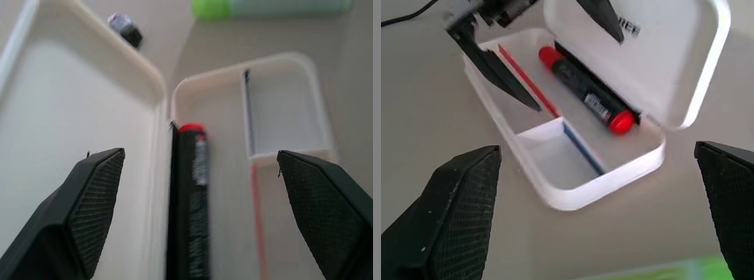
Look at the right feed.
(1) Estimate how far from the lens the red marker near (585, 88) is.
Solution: Maybe 26.2 cm.
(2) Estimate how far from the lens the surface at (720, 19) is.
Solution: Maybe 16.2 cm.
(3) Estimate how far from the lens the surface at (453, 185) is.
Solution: Maybe 7.2 cm.
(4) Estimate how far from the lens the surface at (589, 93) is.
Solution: Maybe 25.9 cm.
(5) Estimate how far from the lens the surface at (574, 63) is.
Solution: Maybe 28.6 cm.
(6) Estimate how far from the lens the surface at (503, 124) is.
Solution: Maybe 23.9 cm.
